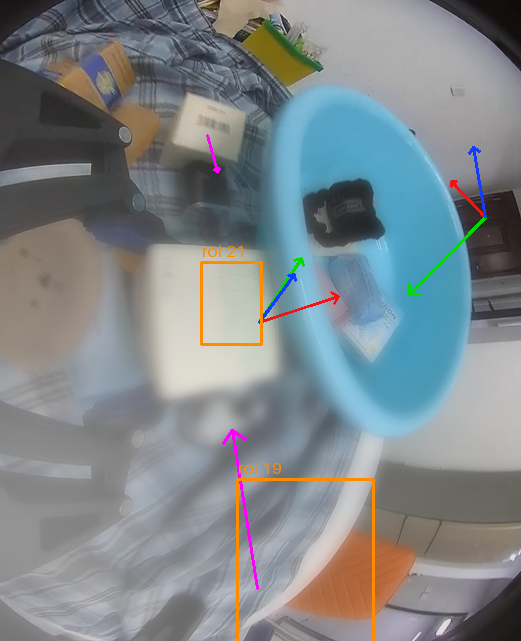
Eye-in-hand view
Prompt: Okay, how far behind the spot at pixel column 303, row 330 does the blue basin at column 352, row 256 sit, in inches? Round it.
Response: approximately 5 inches

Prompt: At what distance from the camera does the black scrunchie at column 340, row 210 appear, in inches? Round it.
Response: approximately 8 inches

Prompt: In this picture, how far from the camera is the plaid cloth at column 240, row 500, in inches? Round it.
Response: approximately 7 inches

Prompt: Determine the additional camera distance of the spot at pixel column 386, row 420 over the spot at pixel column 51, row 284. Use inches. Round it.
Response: approximately 2 inches

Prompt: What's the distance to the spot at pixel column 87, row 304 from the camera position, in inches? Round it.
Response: approximately 4 inches

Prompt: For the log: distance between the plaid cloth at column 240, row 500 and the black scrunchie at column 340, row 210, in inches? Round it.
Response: approximately 11 inches

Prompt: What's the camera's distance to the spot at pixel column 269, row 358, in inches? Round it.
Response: approximately 4 inches

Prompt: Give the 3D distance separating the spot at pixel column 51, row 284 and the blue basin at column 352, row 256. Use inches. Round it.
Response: approximately 10 inches

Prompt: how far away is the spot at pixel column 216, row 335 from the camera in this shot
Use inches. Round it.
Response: approximately 4 inches

